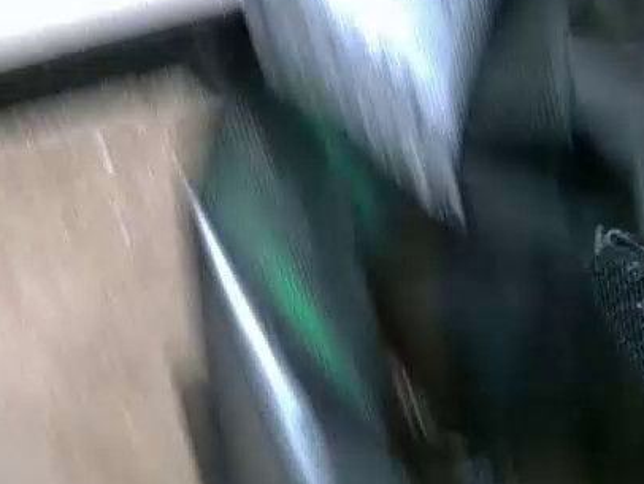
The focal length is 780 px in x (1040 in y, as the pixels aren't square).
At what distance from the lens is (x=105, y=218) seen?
574 millimetres

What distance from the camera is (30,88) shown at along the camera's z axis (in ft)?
1.87

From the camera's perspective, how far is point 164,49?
1.940ft

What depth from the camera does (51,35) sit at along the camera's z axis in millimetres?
541

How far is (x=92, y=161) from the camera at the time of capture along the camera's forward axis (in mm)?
600

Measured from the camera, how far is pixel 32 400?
489mm

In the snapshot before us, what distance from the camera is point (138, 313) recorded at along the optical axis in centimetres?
52.5

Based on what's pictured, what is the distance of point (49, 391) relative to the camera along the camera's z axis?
0.49m
